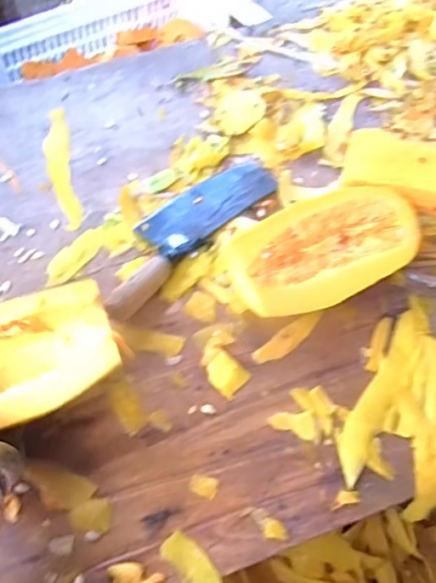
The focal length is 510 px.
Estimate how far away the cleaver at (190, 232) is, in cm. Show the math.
Edge pixels: (104, 307), (263, 167)
Real span ≈ 24.4 cm
Apparent span = √((263 - 104)² + (307 - 167)²) = 212 px
Distance from the camera = focal length × real span / apparent span = 510 × 24.4 / 212 = 58.7 cm
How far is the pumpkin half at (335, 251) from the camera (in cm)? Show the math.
Edge pixels: (235, 294), (412, 205)
Real span ≈ 20.5 cm
Apparent span = √((412 - 235)² + (294 - 205)²) = 198 px
Distance from the camera = focal length × real span / apparent span = 510 × 20.5 / 198 = 52.8 cm
